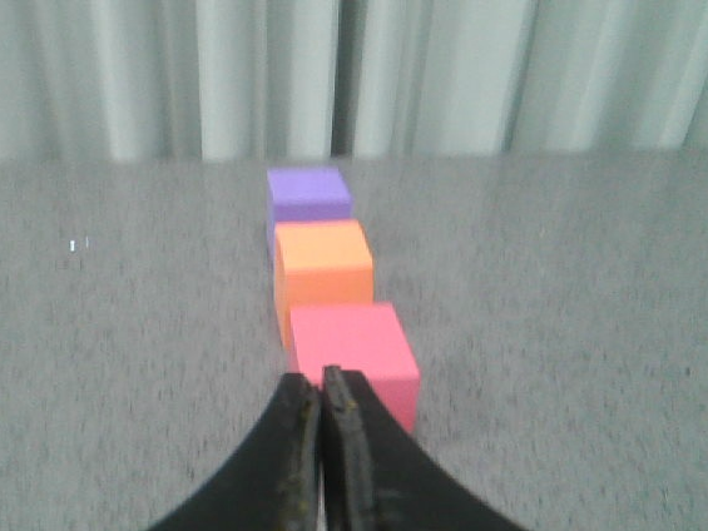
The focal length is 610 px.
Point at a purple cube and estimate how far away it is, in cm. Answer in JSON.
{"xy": [302, 193], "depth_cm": 47.8}
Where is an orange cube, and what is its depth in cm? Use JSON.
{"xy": [325, 262], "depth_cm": 38.8}
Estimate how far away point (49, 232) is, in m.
0.53
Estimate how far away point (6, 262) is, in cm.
48.7
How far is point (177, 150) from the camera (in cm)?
70.7
